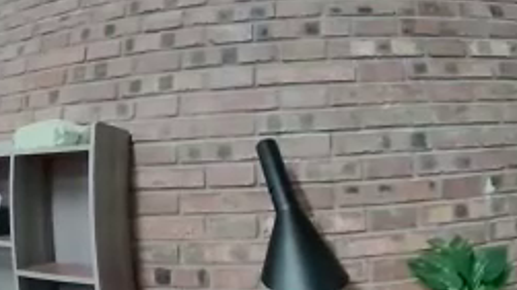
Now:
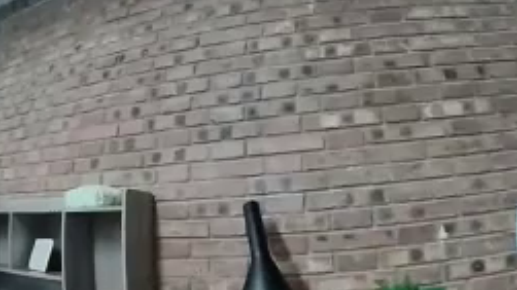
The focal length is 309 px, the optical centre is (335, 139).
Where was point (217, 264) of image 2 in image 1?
[215, 222]
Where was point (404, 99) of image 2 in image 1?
[448, 32]
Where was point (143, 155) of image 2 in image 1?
[117, 83]
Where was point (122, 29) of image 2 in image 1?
out of view
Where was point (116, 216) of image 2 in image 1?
[81, 160]
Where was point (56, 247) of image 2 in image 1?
[4, 203]
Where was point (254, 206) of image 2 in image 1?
[272, 147]
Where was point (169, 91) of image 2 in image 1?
[155, 5]
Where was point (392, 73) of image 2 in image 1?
[434, 1]
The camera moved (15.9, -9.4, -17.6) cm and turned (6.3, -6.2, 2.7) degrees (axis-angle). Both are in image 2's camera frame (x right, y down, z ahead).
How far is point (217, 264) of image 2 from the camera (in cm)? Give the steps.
In image 1: (215, 222)
Lens distortion: too large to triangulate
Estimated depth ~ 85.6 cm
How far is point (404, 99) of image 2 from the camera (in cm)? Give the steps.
In image 1: (448, 32)
Lens distortion: too large to triangulate
Estimated depth ~ 94.0 cm
